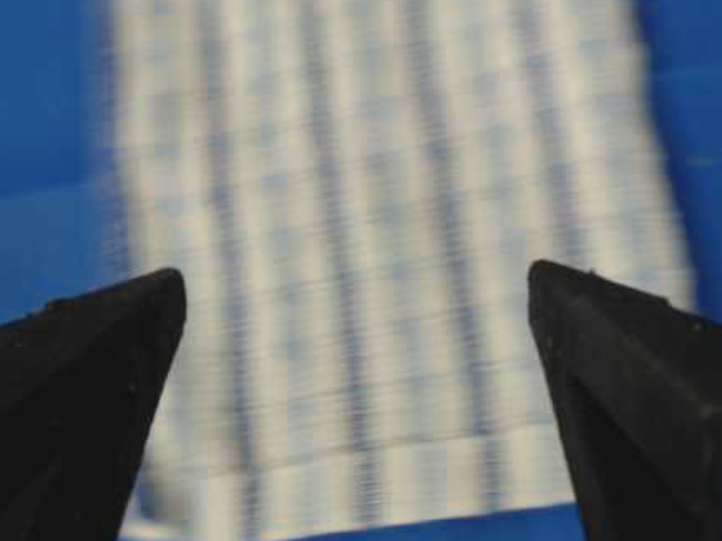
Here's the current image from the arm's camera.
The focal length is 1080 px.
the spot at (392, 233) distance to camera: 25.5 centimetres
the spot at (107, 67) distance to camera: 28.0 centimetres
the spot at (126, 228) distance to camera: 26.8 centimetres
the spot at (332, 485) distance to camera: 24.3 centimetres
